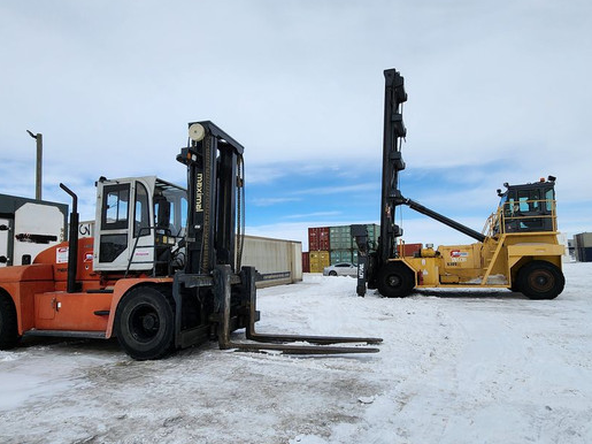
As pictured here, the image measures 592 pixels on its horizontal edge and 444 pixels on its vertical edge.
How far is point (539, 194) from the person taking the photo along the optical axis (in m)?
13.0

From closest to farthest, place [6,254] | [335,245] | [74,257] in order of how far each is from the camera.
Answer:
[74,257], [6,254], [335,245]

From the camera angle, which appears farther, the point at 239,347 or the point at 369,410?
the point at 239,347

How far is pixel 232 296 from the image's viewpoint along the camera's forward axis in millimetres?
6865

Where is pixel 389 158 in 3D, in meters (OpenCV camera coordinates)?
(3.43, -2.33, 14.45)

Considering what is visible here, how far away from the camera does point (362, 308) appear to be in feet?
34.6

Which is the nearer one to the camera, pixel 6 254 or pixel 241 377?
pixel 241 377

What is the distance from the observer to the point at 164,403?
3.82 metres

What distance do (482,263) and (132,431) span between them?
43.0 feet

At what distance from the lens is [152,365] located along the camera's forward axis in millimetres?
5350

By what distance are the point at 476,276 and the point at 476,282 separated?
203mm

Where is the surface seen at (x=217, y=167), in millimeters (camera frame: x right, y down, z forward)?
(-1379, -957, 6970)

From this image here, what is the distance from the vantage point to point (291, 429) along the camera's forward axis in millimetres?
3143

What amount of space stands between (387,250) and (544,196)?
544cm

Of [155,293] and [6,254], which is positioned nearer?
[155,293]

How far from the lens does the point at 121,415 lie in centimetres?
352

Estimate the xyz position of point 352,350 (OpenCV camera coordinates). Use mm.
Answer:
(815, 1858, 5605)

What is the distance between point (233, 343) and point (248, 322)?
60 centimetres

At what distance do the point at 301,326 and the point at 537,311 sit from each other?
20.6 ft

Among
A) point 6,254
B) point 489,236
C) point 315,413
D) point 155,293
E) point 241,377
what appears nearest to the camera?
point 315,413

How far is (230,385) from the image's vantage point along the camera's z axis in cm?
432

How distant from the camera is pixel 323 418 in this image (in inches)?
132

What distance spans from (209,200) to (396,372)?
11.9ft
